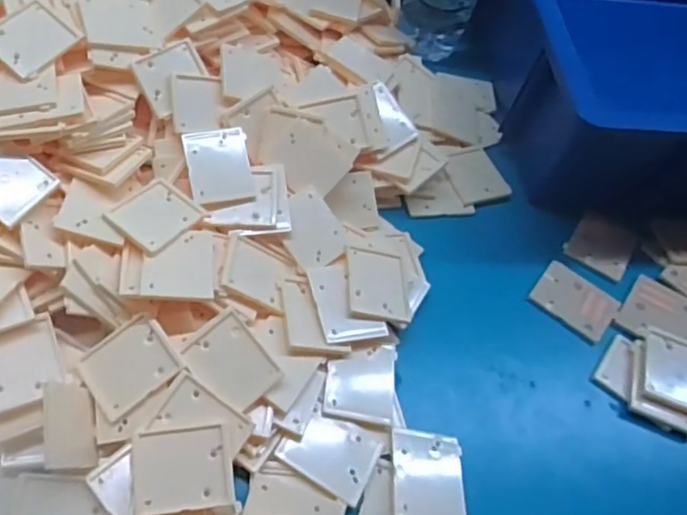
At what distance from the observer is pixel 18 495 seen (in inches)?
12.16

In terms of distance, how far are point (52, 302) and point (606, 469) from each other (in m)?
0.345

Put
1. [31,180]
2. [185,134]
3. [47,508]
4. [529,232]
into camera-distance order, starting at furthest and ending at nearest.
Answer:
[529,232] → [185,134] → [31,180] → [47,508]

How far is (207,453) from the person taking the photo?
0.329 meters

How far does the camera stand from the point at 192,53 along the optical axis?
0.410 m

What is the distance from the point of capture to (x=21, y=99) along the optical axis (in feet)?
1.121

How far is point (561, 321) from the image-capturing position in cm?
44.6

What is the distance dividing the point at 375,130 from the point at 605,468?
0.258 m

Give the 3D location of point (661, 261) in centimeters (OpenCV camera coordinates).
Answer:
(22.5, 0.1, 48.6)

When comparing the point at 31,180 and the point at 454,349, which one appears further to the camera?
the point at 454,349

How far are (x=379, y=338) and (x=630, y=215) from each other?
0.754 ft

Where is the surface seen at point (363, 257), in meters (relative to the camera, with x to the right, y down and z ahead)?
(0.011, 0.000, 0.411)

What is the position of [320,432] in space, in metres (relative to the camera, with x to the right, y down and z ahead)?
(-0.015, 0.099, 0.364)

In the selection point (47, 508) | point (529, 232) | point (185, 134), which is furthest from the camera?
point (529, 232)

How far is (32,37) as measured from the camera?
1.173ft

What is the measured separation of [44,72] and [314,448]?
0.274 metres

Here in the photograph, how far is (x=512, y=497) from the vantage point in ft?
1.248

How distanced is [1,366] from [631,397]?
37.5 centimetres

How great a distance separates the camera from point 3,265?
1.082ft

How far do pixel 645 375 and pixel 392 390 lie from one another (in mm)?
165

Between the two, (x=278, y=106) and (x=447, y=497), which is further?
(x=278, y=106)

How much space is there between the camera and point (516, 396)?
41.2cm

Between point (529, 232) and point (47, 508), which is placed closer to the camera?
point (47, 508)
